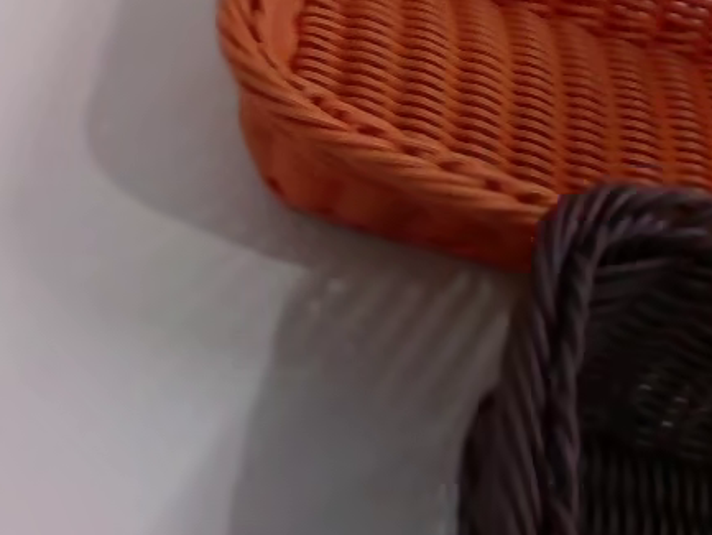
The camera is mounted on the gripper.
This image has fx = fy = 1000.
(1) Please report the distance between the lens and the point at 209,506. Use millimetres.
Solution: Approximately 295 mm.
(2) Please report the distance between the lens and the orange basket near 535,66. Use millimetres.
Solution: Approximately 408 mm.
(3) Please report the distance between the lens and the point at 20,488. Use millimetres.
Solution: Approximately 280 mm.
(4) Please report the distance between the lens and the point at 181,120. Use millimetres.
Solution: Approximately 356 mm.
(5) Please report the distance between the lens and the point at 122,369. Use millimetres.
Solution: Approximately 305 mm.
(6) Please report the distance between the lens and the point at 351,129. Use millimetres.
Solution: Approximately 263 mm.
